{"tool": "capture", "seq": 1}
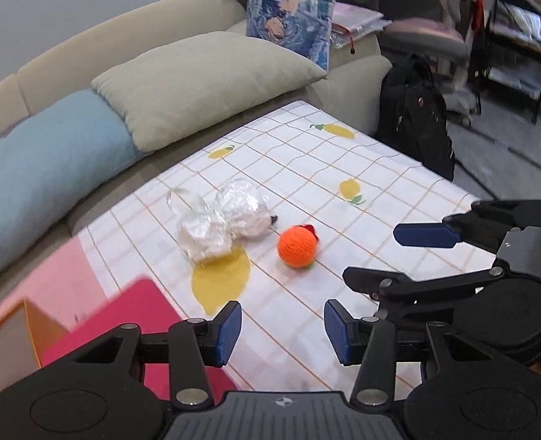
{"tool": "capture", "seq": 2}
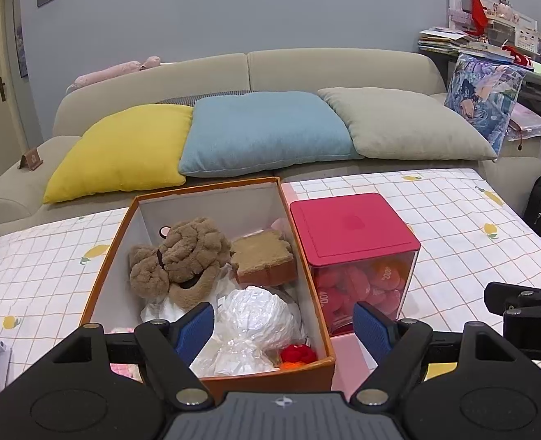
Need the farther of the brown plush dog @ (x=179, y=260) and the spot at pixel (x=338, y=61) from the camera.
The spot at pixel (x=338, y=61).

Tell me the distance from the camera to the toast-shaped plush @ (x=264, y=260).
34.3 centimeters.

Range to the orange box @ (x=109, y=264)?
30.9 centimeters.

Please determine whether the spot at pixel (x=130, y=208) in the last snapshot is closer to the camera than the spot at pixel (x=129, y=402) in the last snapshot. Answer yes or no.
No.

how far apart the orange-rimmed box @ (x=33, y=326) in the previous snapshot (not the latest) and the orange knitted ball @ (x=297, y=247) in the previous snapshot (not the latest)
27.1 centimeters.

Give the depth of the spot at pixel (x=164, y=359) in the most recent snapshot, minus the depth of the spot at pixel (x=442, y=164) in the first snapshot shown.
-80.5 centimeters.

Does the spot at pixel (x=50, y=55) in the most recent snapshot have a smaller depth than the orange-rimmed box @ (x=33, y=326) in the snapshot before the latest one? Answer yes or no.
No.

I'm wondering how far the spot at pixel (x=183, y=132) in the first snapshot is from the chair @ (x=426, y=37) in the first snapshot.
119.0 centimeters.

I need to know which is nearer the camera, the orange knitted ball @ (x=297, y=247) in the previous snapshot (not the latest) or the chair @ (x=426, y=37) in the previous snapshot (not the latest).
The orange knitted ball.

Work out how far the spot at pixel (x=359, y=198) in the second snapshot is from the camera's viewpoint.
36.3 centimeters.

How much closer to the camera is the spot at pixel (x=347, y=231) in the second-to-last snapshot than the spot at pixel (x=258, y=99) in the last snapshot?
49.0 centimeters.

